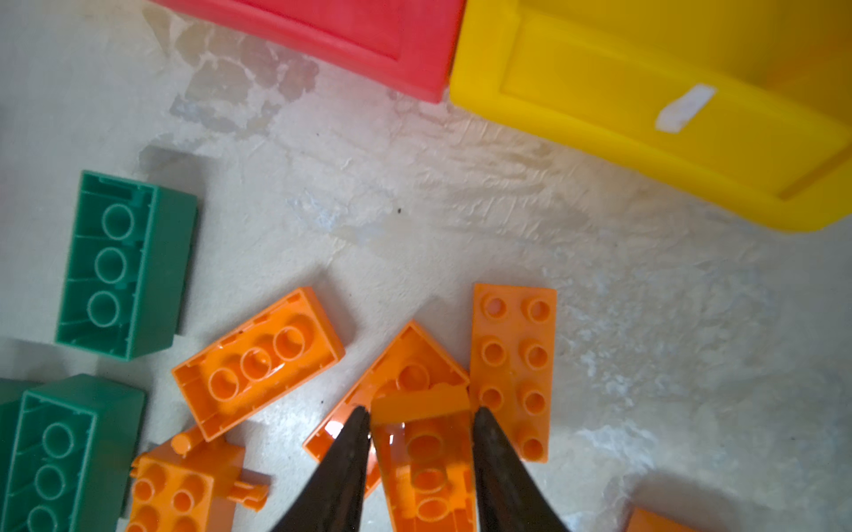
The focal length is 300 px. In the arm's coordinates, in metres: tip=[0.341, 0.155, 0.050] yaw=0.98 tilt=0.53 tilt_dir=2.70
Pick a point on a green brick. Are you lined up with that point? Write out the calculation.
Green brick: pixel (131, 239)
Spot straight below the gripper: (417, 433)
Offset right in the picture ≈ -0.113 m
Offset up in the picture ≈ 0.060 m
Picture right, in the arm's axes = (cos(yaw), sin(yaw)) = (cos(0.98), sin(0.98)) = (0.557, 0.830)
Picture up, in the arm's axes = (-sin(yaw), cos(yaw)) = (-0.830, 0.557)
Move = offset right * picture right + offset up * picture up = -0.113 * (0.557, 0.830) + 0.060 * (-0.830, 0.557) = (-0.113, -0.060) m
Target = tip + move = (0.341, 0.155) + (-0.113, -0.060) = (0.228, 0.095) m
Length of the move = sqrt((-0.113)^2 + (-0.060)^2) = 0.128 m
Lined up (within 0.02 m)? 0.128 >= 0.02, so no
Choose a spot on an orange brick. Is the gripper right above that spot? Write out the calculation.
Orange brick: pixel (513, 338)
Spot straight below the gripper: (417, 433)
Offset right in the picture ≈ 0.035 m
Offset up in the picture ≈ 0.023 m
Picture right, in the arm's axes = (cos(yaw), sin(yaw)) = (cos(0.98), sin(0.98)) = (0.557, 0.830)
Picture up, in the arm's axes = (-sin(yaw), cos(yaw)) = (-0.830, 0.557)
Move = offset right * picture right + offset up * picture up = 0.035 * (0.557, 0.830) + 0.023 * (-0.830, 0.557) = (0.000, 0.042) m
Target = tip + move = (0.341, 0.155) + (0.000, 0.042) = (0.341, 0.197) m
Length of the move = sqrt(0.000^2 + 0.042^2) = 0.042 m
Lined up (within 0.02 m)? 0.042 >= 0.02, so no
